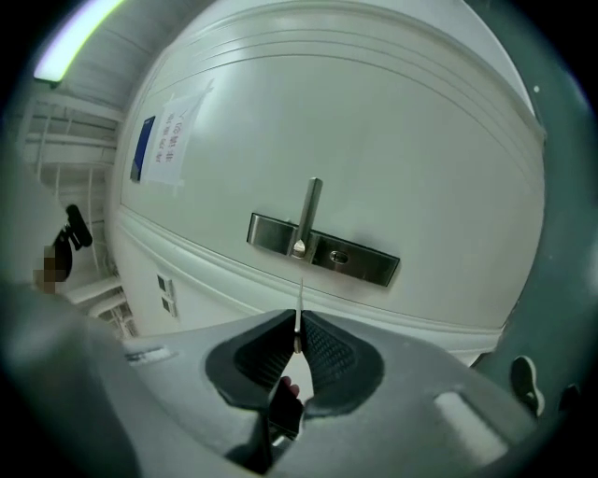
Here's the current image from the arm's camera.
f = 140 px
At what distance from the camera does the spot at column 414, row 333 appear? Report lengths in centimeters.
27.8 centimeters
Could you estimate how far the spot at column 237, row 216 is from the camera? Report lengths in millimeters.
300 millimeters
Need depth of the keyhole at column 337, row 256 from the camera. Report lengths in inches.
10.6 inches
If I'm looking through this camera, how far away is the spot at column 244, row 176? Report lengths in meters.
0.280 meters
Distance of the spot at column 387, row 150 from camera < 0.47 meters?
Yes
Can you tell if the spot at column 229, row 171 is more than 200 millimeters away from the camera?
Yes
